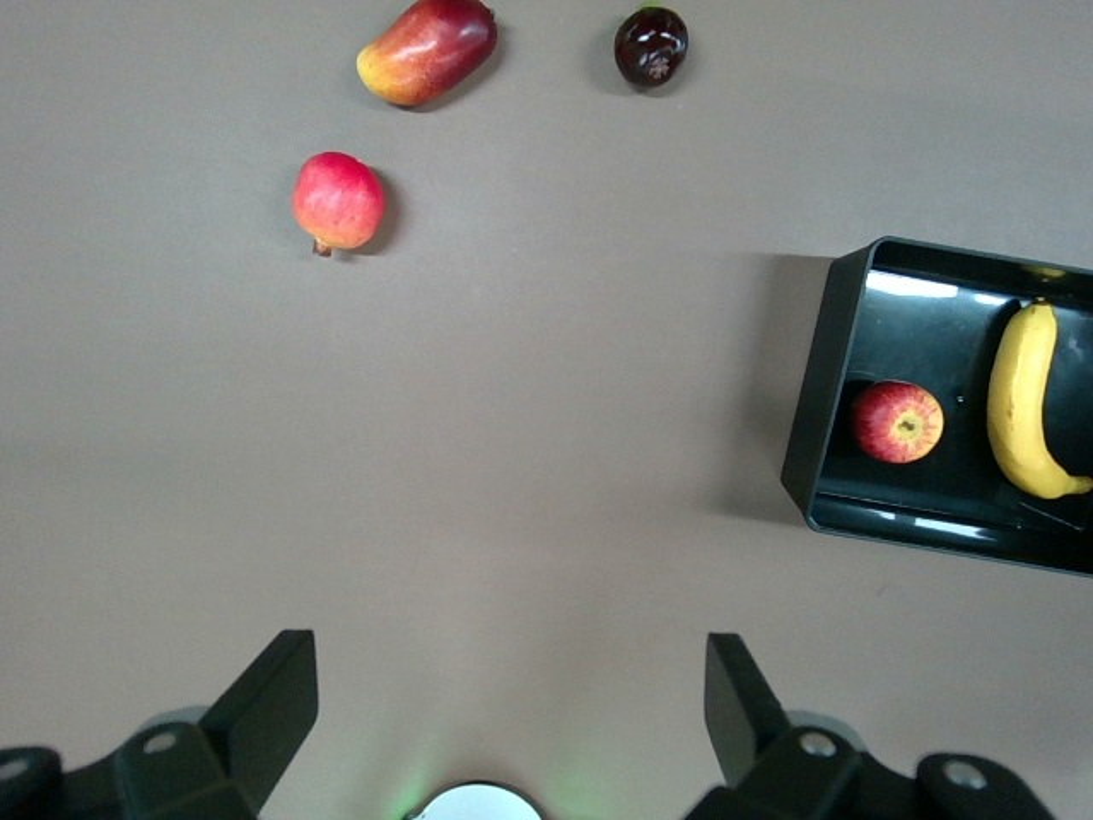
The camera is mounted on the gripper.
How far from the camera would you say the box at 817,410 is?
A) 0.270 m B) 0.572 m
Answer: B)
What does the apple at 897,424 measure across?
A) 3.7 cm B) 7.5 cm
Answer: B)
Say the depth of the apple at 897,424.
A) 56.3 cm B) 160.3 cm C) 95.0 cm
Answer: A)
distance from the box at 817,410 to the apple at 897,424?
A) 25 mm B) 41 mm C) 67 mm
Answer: C)
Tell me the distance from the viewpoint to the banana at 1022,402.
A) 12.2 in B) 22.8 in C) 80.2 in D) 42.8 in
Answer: B)
